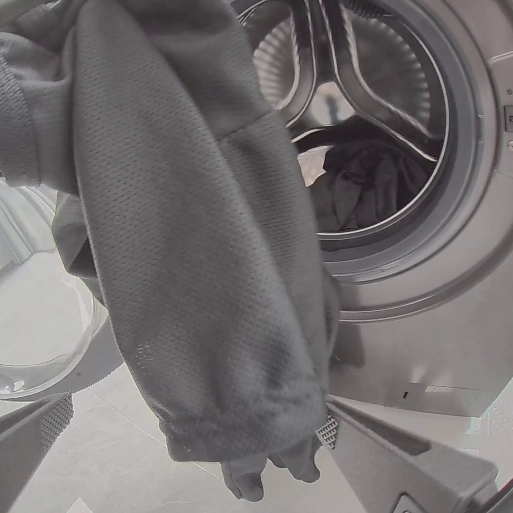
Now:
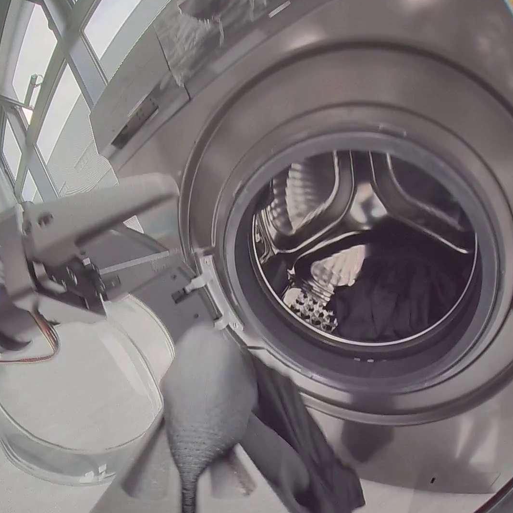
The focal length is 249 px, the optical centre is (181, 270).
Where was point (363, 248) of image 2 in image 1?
[325, 148]
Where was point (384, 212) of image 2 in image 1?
[349, 111]
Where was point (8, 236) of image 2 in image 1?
moved
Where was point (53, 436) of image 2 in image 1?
out of view
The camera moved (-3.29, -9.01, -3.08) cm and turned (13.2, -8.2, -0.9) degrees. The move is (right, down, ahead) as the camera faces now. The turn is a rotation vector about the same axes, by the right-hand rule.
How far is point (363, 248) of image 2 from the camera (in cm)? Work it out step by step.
Match in image 1: (325, 148)
Lens distortion: too large to triangulate
Depth by eye ≈ 44.3 cm
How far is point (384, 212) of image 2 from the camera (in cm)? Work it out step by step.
Match in image 1: (349, 111)
Lens distortion: too large to triangulate
Depth by eye ≈ 37.7 cm
